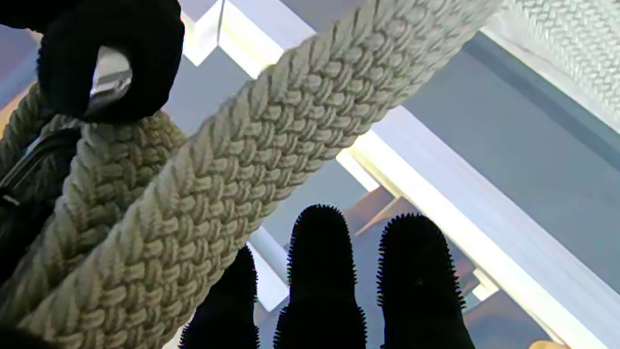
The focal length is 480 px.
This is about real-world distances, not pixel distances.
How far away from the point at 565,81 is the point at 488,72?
0.175 ft

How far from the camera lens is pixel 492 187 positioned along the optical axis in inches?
16.16

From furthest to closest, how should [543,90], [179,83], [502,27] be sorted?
[179,83] → [543,90] → [502,27]

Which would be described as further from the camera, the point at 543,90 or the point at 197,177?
the point at 543,90

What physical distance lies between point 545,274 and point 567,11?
21.2 centimetres

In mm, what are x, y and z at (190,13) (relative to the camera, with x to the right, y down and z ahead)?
(-120, -162, 463)

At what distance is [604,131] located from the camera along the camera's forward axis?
1.334 ft

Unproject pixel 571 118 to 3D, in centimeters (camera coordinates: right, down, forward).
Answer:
(19.1, -4.4, 41.1)

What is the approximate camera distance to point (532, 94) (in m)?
0.416

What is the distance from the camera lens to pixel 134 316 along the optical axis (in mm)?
67

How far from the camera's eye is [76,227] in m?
0.072

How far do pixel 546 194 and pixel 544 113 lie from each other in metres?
0.062

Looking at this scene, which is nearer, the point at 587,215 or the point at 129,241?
the point at 129,241

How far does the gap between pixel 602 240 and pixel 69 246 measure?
409mm

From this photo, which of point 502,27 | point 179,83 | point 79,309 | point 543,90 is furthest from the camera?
point 179,83

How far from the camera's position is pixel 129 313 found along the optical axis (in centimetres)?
6.6

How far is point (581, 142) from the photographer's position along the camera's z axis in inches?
16.06

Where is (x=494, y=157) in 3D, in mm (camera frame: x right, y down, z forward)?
(138, -14, 414)

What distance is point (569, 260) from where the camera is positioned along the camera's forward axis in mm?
398

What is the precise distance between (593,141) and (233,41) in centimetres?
29.9

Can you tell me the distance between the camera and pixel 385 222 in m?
0.415

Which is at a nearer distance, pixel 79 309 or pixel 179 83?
pixel 79 309
